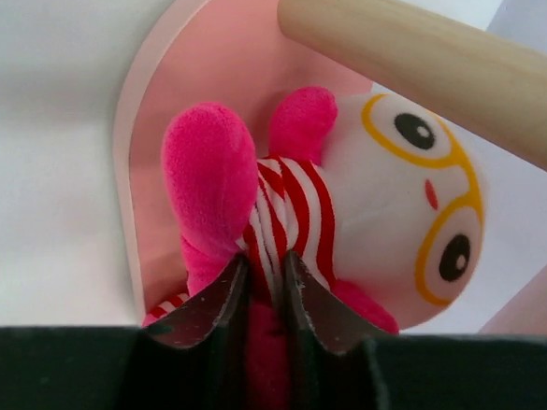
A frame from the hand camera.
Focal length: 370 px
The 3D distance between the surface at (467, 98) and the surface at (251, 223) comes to 3 in.
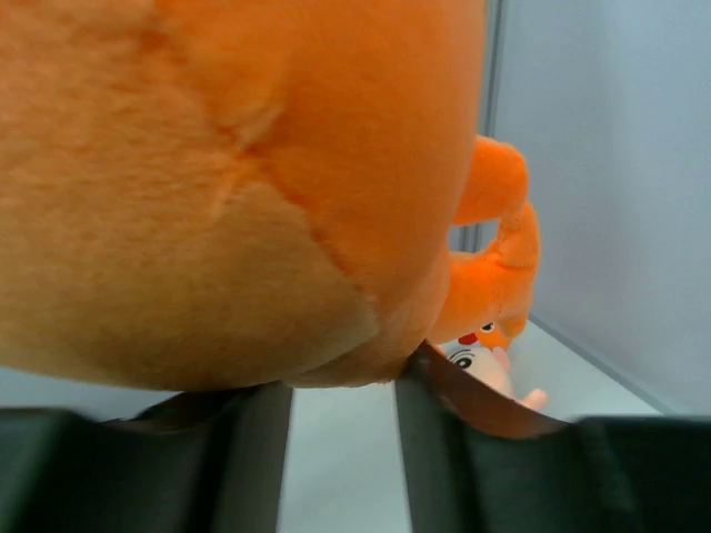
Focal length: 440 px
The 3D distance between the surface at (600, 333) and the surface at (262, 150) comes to 28 in.
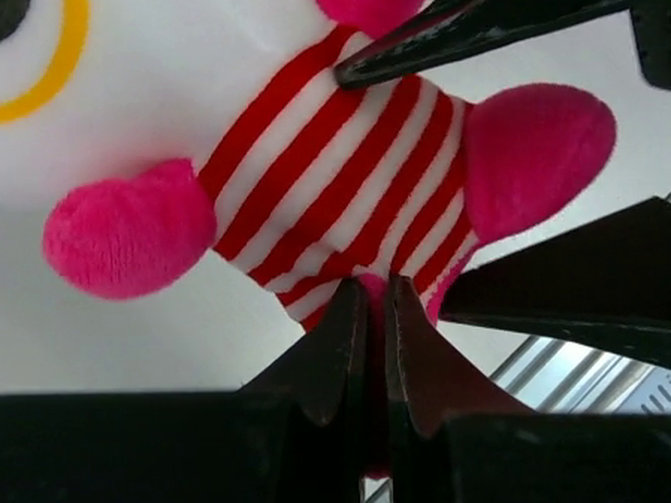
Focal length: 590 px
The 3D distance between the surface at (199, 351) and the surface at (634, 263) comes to 13 in.
